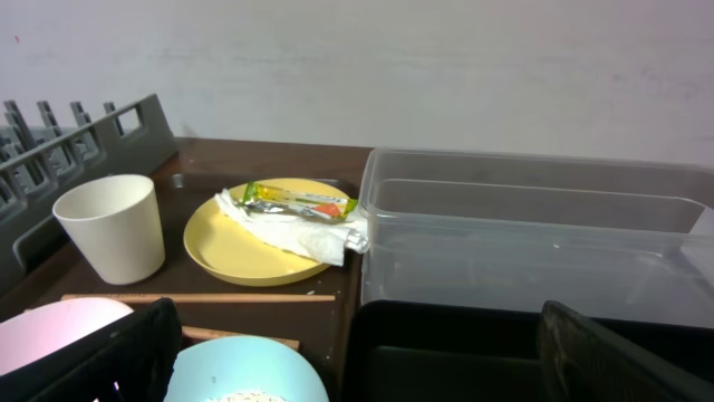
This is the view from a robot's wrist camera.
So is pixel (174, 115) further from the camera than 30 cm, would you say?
Yes.
